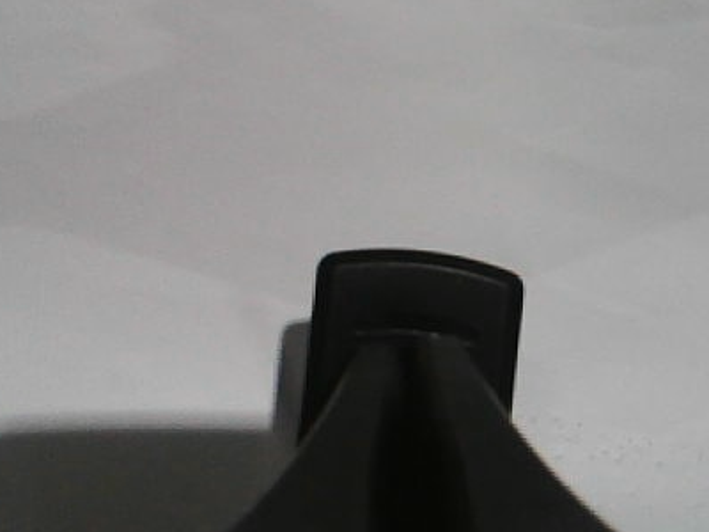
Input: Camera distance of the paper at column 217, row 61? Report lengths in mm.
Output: 235 millimetres.
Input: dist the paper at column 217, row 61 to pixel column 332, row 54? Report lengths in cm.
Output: 3.1 centimetres.
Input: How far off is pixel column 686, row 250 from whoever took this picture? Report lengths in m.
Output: 0.224 metres.
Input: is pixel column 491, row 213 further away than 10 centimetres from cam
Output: Yes.
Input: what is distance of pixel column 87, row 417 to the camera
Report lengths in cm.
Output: 21.4 centimetres.
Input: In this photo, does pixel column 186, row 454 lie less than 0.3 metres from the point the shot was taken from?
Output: Yes.
